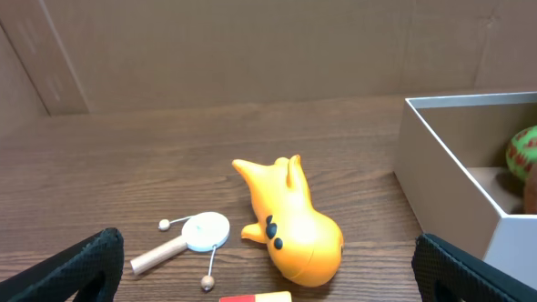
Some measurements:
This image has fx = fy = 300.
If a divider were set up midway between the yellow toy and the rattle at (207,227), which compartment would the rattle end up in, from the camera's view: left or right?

Left.

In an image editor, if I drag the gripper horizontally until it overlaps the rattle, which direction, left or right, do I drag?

Left.

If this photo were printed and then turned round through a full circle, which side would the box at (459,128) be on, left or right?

Right.

